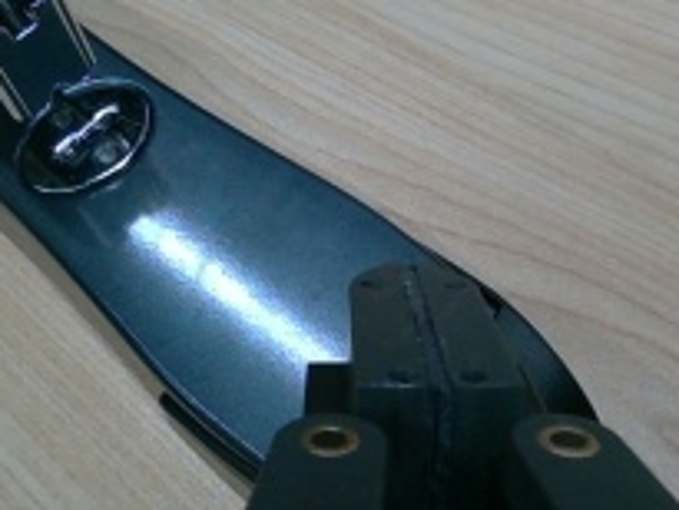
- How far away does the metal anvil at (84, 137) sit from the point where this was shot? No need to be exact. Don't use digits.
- Fourteen centimetres
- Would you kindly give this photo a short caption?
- Gripper jaws over a dark stapler
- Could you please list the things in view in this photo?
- A dark stapler with a metal anvil, a wood-grain surface, and the black jaws of a gripper are in view.
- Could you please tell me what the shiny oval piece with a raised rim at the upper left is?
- It is the metal anvil of a stapler.
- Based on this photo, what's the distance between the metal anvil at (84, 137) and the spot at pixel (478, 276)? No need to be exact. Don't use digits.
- Eight centimetres
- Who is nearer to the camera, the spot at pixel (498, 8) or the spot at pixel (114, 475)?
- The spot at pixel (114, 475)
